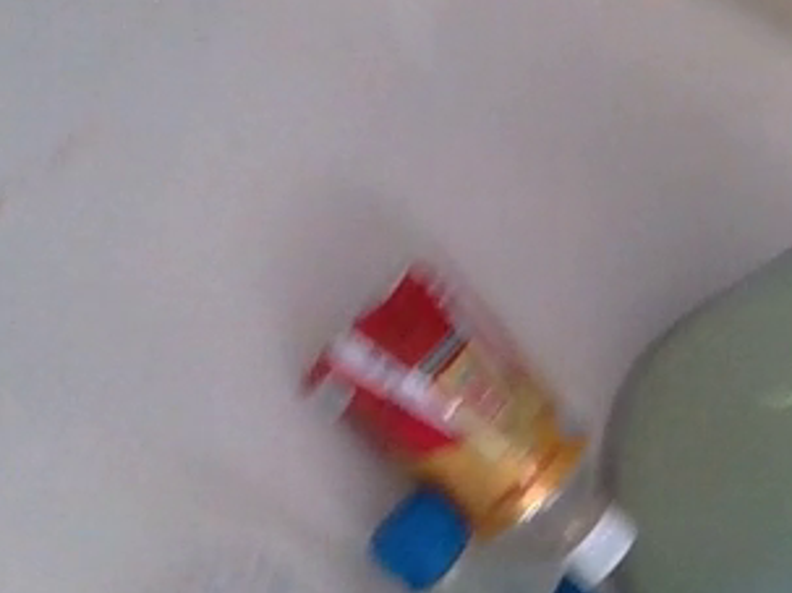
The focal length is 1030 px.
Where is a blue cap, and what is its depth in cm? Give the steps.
Pixel: (422, 539)
Edges: (390, 571), (454, 506)
Span in the image = √((454 − 390)² + (571 − 506)²) = 91 px
Real span ≈ 3.0 cm
Distance = focal length × real span / span in the image = 1030 × 3.0 / 91 = 34.0 cm
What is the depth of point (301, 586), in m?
0.363
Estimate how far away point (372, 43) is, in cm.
43.3
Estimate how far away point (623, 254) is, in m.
0.462
